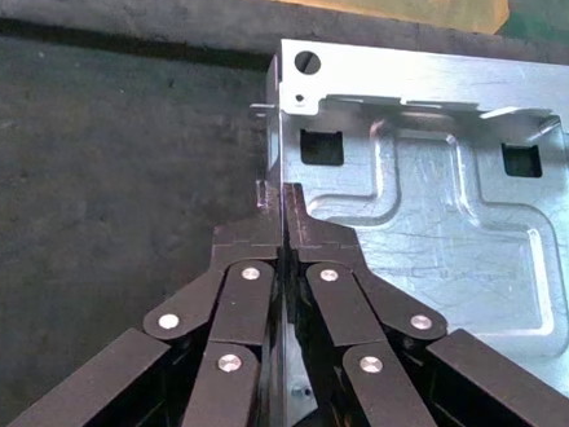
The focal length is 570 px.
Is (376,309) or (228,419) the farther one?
(376,309)

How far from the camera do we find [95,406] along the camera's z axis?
0.258 ft

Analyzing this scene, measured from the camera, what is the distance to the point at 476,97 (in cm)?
17.5

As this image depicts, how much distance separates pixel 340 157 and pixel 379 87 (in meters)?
0.024

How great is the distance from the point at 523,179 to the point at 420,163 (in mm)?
34

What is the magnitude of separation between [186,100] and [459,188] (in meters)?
0.089

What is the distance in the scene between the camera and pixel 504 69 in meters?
0.180

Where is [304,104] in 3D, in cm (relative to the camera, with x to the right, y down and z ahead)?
(0.5, -3.2, 16.3)

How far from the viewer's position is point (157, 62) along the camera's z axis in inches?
6.47

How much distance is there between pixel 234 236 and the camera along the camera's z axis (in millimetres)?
132

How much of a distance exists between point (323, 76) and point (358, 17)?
1.32 inches

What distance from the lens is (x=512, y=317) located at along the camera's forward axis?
0.171 m

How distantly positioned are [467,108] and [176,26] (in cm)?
9.1

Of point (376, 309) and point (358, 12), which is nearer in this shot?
point (376, 309)

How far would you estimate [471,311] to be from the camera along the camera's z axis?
0.169 m

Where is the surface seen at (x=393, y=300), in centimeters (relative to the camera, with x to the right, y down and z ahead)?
(2.0, 1.6, 10.9)

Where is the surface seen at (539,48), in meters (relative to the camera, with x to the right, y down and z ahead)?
(0.095, -0.062, 0.215)

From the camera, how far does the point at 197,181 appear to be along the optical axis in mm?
159

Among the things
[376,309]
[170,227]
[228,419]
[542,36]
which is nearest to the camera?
[228,419]

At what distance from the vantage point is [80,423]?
0.075 m

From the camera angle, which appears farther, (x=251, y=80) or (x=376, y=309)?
(x=251, y=80)

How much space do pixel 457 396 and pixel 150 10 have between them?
0.432 feet

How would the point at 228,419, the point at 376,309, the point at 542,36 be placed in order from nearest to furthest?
the point at 228,419 → the point at 376,309 → the point at 542,36
